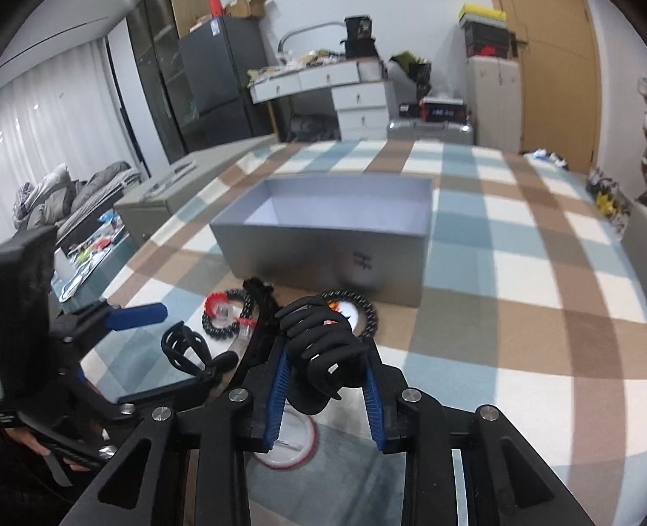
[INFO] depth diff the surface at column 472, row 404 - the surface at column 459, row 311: -55 mm.
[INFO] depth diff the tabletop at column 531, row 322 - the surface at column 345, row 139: -1488 mm.
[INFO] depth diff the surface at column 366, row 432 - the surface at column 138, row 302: -139 mm.
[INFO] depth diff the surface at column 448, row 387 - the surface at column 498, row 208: -137 mm.
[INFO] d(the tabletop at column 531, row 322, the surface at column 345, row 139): 1728 mm.
